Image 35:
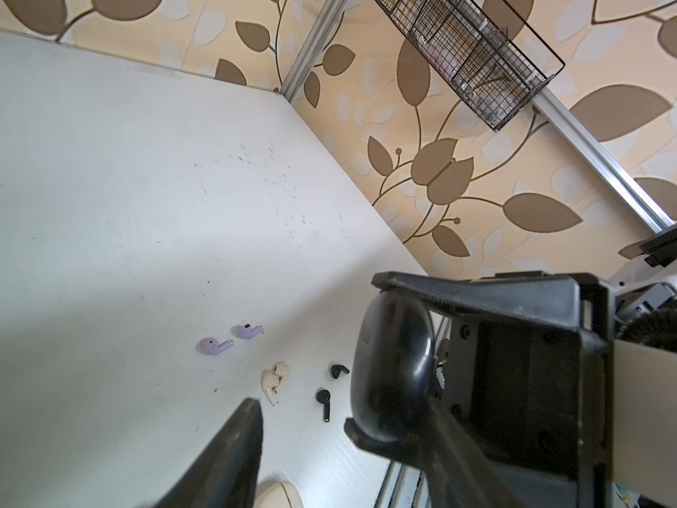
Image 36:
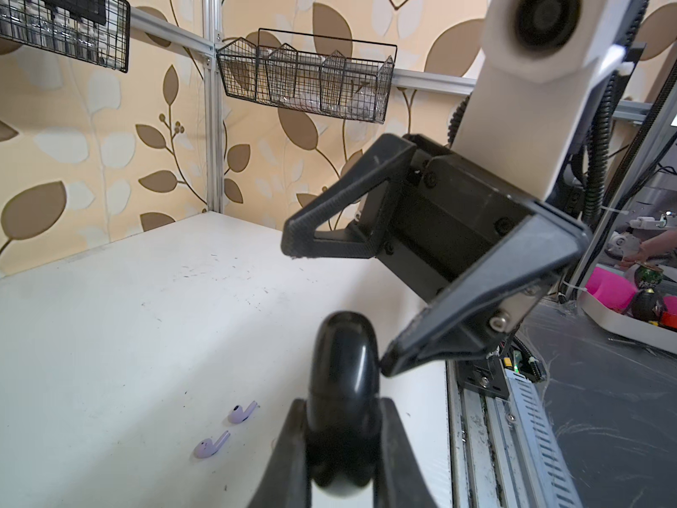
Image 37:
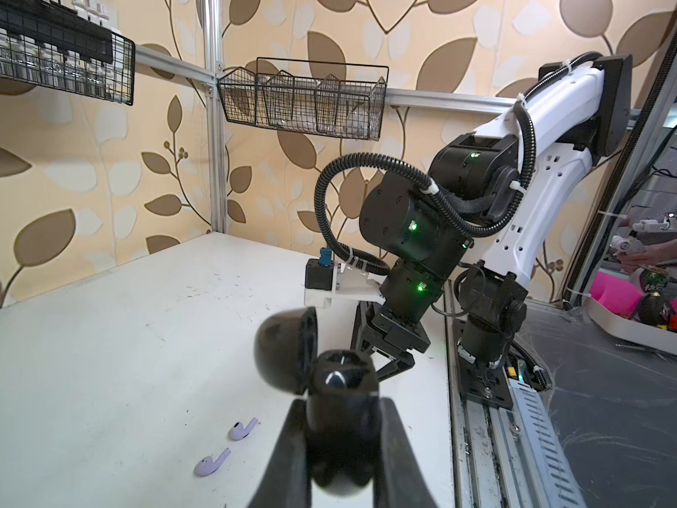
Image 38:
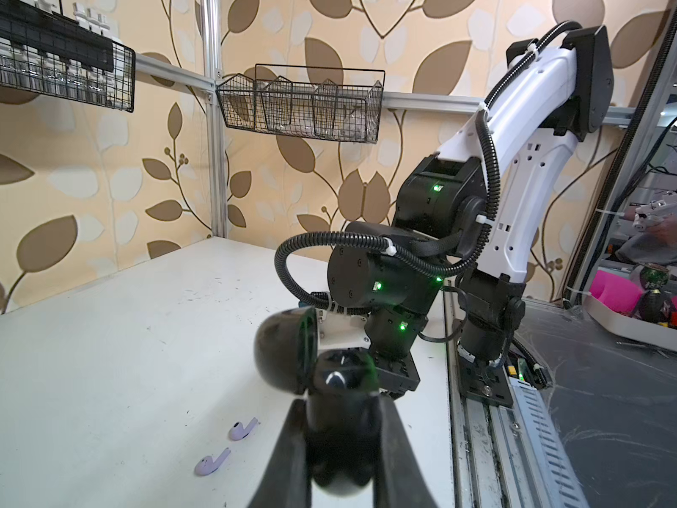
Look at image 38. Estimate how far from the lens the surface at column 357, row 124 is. Looks like 66.4 centimeters.
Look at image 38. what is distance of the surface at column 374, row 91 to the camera Estimated at 65.9 centimeters.
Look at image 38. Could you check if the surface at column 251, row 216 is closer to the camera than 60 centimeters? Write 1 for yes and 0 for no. 0
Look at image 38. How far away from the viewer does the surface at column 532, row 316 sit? Maybe 62.3 centimeters.
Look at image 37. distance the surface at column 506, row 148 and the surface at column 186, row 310 I'd say 53.6 centimeters.
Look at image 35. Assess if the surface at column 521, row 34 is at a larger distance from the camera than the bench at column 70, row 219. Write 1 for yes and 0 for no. 1
